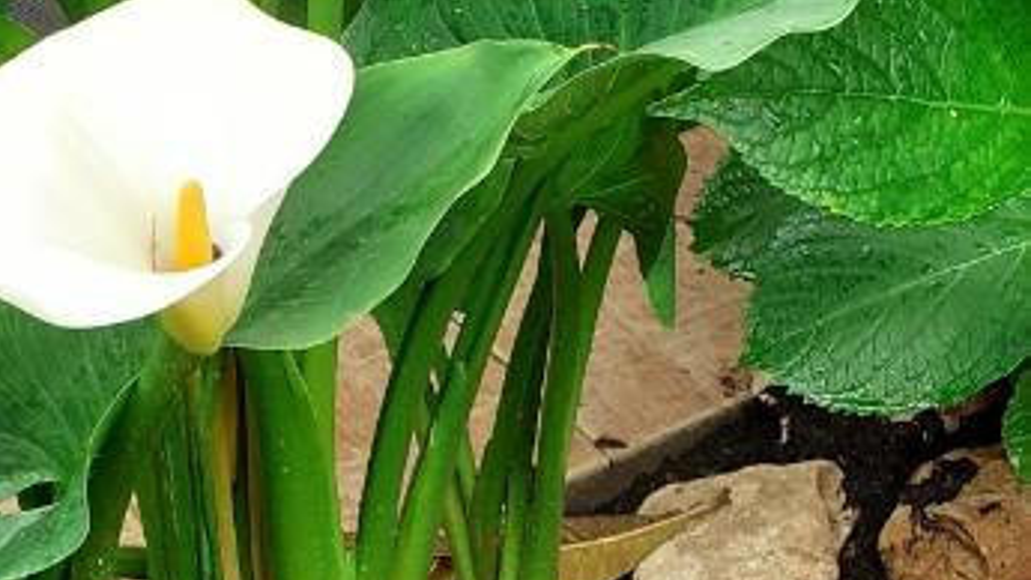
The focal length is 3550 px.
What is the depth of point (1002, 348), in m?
1.606
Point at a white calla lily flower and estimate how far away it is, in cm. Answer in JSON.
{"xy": [138, 159], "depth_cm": 110.8}
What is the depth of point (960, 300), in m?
1.602
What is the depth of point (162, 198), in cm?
111.6
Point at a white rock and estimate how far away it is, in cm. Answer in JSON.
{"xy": [736, 566], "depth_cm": 173.6}
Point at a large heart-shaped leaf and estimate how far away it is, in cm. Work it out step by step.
Location: (386, 183)
Opposite edges: (246, 345), (512, 43)
Size in pixels = sqrt((512 - 246)^2 + (345 - 43)^2) = 402 px
Actual size: about 14.0 cm
Distance from the camera = focal length * actual size / size in pixels = 3550 * 14.0 / 402 = 123.6 cm
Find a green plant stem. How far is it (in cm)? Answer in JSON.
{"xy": [554, 435], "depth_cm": 161.8}
